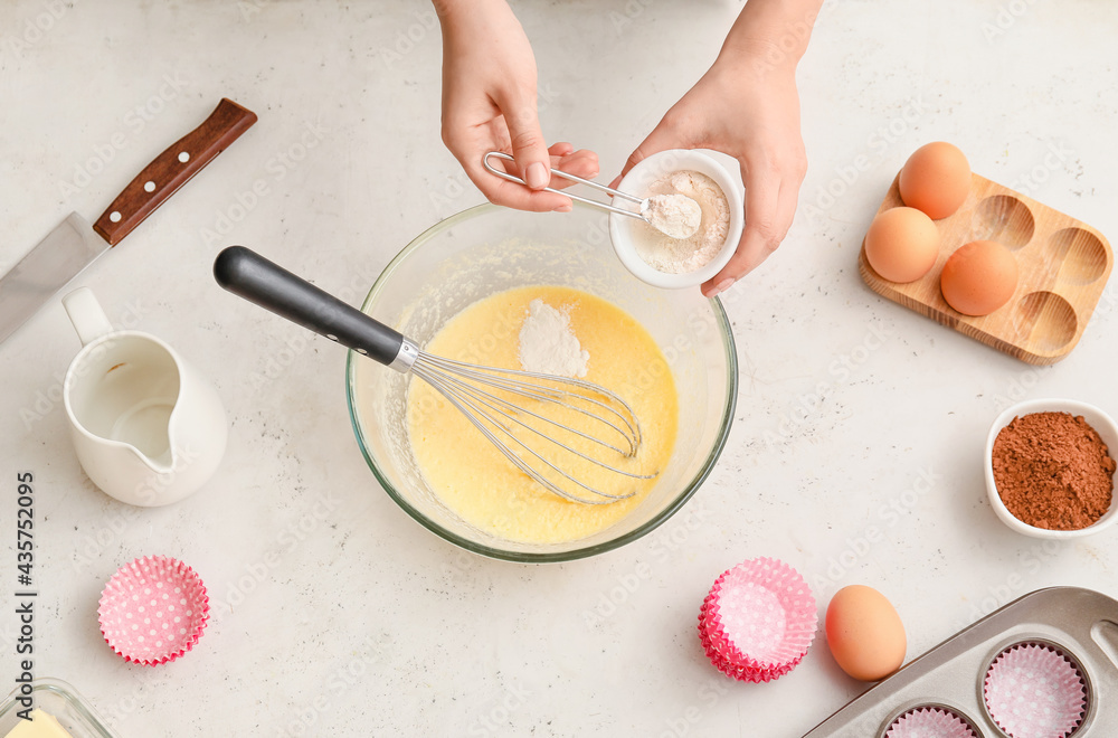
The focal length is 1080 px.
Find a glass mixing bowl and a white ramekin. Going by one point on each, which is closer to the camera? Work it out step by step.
Glass mixing bowl: pixel (517, 264), depth ≈ 66.2 cm
White ramekin: pixel (642, 187), depth ≈ 55.5 cm
Depths: 55.5 < 66.2
Closer to the camera: white ramekin
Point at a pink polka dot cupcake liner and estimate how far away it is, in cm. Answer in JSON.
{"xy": [758, 621], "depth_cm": 60.4}
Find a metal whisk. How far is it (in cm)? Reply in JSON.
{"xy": [462, 384], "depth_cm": 60.4}
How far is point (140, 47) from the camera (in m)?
0.70
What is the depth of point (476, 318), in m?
0.66
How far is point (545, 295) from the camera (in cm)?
65.9
